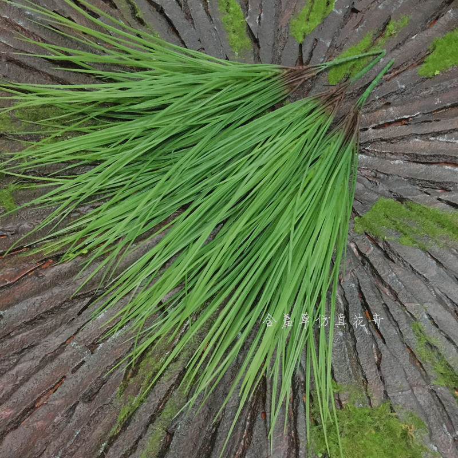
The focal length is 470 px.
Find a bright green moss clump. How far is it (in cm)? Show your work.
Location: (364, 48)
Endpoints: (328, 81), (407, 16)
Size in the image = sqrt((407 - 328)^2 + (81 - 16)^2) = 102 px
Physical size ≈ 11.0 cm
Depth = focal length * physical size / size in the image = 470 * 11.0 / 102 = 50.7 cm
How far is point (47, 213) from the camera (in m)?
0.475
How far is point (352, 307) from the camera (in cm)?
48.0
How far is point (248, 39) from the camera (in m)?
0.515
